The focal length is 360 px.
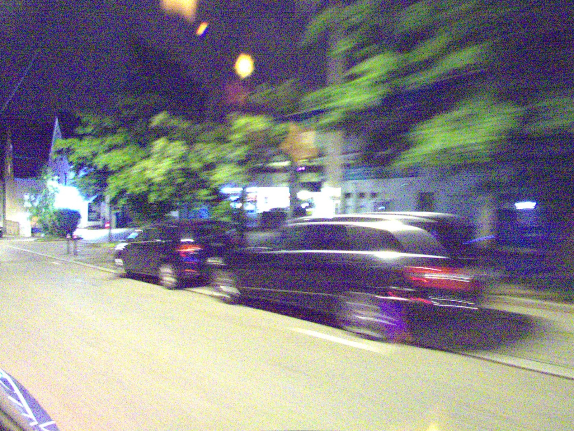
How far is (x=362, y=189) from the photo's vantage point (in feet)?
78.3

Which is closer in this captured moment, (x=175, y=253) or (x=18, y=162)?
(x=175, y=253)

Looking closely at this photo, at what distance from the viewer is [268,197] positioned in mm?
10890

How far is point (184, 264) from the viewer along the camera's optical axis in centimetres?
741

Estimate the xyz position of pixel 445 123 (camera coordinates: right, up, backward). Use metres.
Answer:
(2.41, 1.37, -5.33)

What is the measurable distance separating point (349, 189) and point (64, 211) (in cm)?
2233

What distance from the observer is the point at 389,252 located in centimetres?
415

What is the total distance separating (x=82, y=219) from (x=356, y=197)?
25.0 metres

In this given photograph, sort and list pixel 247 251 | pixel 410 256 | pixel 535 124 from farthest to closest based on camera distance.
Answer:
pixel 247 251 > pixel 535 124 > pixel 410 256

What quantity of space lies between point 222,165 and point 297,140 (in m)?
3.25

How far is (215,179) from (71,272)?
507cm

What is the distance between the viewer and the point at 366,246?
4313 mm

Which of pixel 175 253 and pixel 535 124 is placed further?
pixel 175 253

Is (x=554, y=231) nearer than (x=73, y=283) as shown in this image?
No

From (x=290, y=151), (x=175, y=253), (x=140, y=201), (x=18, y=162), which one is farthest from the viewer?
(x=18, y=162)

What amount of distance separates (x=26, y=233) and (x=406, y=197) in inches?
1573

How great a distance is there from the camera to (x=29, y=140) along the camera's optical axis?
48961 millimetres

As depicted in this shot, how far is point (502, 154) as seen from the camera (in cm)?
599

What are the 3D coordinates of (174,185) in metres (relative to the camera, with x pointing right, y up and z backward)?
(-4.56, 1.18, -14.75)

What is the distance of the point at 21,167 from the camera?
46.7 metres

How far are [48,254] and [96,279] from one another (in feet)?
33.1

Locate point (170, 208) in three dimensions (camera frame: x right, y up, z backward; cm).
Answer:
(-525, 33, -1641)

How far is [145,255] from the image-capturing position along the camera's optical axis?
8498 mm
